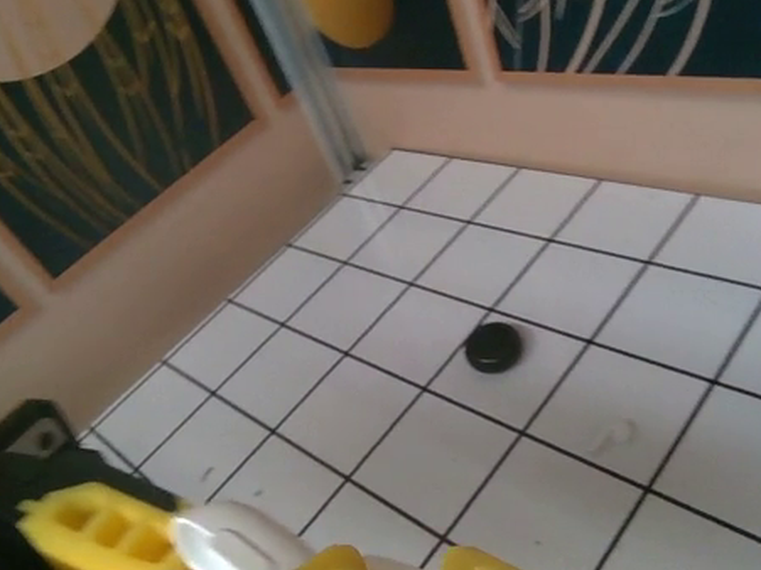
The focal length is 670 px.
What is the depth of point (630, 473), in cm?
44.9
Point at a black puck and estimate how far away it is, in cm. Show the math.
Pixel: (491, 346)
Edges: (464, 348), (525, 348)
Size in the image = 525 - 464 = 61 px
Real size: about 5.1 cm
Depth = focal length * real size / size in the image = 670 * 5.1 / 61 = 56.0 cm
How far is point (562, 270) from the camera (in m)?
0.61
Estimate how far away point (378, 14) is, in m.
0.72
